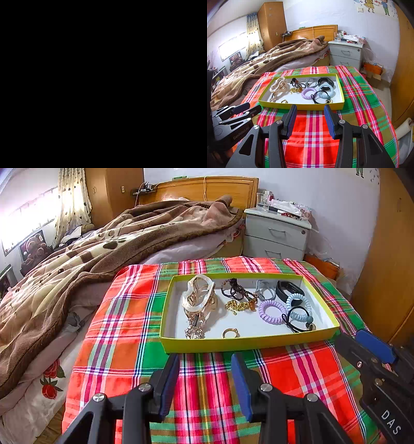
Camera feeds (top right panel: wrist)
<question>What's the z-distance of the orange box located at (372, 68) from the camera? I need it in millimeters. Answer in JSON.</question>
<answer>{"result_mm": 799}</answer>
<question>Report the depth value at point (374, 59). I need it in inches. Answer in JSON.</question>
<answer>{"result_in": 31.3}</answer>
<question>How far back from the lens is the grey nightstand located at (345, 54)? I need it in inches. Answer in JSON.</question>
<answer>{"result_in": 30.4}</answer>
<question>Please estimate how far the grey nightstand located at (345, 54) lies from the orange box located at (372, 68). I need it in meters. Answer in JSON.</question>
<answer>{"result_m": 0.449}</answer>
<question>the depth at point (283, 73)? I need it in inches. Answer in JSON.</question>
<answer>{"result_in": 16.9}</answer>
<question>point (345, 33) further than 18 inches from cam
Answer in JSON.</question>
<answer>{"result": true}</answer>
